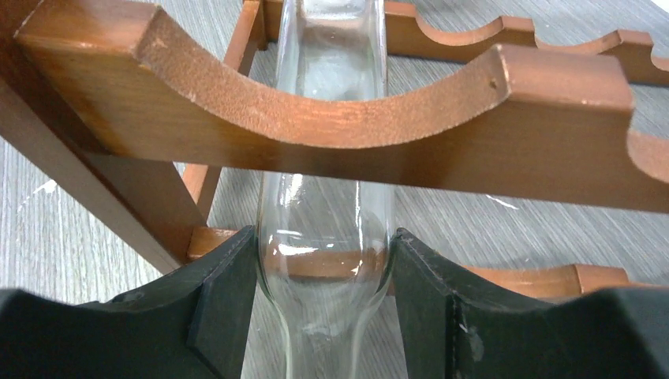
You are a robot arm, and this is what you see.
**Question:** distance the spot at pixel (349, 86) and the spot at pixel (649, 118)
Use cm. Answer in JSON.
**Answer:** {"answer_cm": 29.3}

**Question:** Less than 30 centimetres from the camera: is that where the spot at pixel (349, 86) is? Answer in JSON.
**Answer:** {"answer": true}

**Question:** The spot at pixel (19, 140) or the spot at pixel (642, 58): which one is farther away from the camera? Answer in JSON.
**Answer:** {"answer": "spot at pixel (642, 58)"}

**Question:** what is distance between the spot at pixel (527, 123) and the spot at pixel (19, 140)
Use cm. Answer in JSON.
**Answer:** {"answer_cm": 11.3}

